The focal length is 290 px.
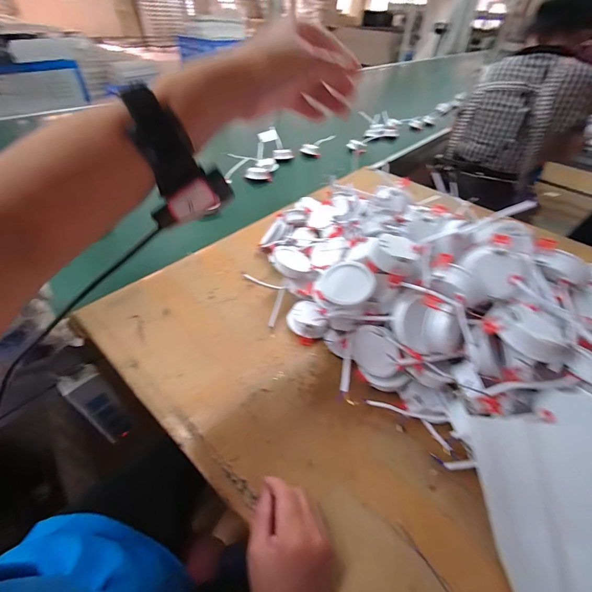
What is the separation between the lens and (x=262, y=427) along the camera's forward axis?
38.5 cm

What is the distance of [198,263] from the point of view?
0.606m

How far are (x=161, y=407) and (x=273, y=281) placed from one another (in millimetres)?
294

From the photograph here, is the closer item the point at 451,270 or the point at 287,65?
the point at 287,65

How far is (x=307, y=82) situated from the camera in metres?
0.261

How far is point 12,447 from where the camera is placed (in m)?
0.867

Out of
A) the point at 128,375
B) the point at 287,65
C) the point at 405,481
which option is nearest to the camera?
the point at 287,65

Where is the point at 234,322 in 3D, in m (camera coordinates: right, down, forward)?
(-0.107, 0.046, 0.507)

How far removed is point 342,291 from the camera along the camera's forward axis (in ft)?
1.342

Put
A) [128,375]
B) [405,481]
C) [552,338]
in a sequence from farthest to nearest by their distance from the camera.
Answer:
1. [128,375]
2. [405,481]
3. [552,338]

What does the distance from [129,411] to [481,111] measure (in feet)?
4.656

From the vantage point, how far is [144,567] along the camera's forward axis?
1.179ft

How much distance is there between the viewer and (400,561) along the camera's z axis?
30.1 cm

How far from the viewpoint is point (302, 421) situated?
392mm

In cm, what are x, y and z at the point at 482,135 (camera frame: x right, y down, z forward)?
(67.5, -58.1, 106.5)

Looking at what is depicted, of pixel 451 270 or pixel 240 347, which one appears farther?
pixel 240 347

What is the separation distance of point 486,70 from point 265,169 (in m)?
0.849

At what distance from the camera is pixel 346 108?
0.313 m

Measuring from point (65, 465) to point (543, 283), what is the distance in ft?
4.162

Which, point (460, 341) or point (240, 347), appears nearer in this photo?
point (460, 341)

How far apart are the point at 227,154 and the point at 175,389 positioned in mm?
847

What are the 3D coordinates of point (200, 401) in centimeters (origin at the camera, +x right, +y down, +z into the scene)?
(-13.1, 14.5, 40.5)

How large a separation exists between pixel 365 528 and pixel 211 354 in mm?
297
